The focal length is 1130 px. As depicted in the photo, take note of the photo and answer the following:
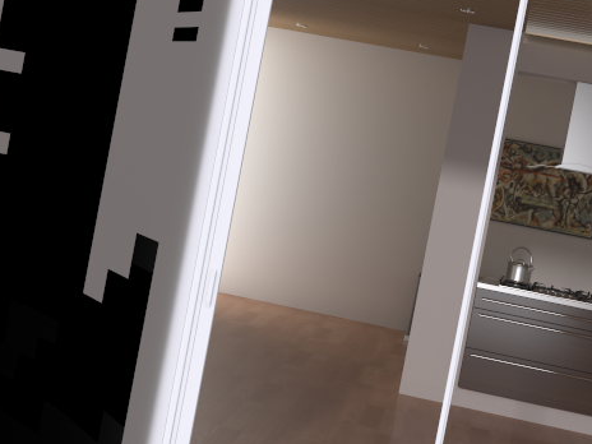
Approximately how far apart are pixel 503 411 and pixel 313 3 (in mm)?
3326

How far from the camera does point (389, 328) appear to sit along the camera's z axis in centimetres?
1111

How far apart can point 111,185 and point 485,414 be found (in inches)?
162

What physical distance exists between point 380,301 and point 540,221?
1.73 metres

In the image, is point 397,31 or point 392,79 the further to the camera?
point 392,79

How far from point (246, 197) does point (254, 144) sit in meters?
0.53

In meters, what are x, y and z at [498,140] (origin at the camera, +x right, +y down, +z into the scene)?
(0.83, -0.33, 4.65)

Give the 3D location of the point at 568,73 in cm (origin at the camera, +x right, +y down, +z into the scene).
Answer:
(192, -105, 791)

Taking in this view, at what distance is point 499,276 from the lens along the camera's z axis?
1095 cm

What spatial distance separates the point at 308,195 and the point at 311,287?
910 mm

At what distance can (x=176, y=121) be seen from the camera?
4.83m

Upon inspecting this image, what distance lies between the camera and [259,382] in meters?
7.73

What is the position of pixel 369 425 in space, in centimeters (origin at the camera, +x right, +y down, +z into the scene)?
(46, 126, 710)

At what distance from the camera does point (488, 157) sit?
8027 millimetres

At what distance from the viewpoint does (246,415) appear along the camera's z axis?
6.79 meters

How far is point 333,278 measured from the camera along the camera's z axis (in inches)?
441

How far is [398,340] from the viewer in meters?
10.5

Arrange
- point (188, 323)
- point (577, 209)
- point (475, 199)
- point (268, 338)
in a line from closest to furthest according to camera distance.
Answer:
point (188, 323) < point (475, 199) < point (268, 338) < point (577, 209)

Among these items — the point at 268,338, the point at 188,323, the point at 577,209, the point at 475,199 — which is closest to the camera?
the point at 188,323

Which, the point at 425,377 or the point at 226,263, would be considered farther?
the point at 226,263

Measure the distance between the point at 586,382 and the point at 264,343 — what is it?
2576mm

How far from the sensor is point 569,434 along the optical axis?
791cm

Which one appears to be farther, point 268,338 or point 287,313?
point 287,313
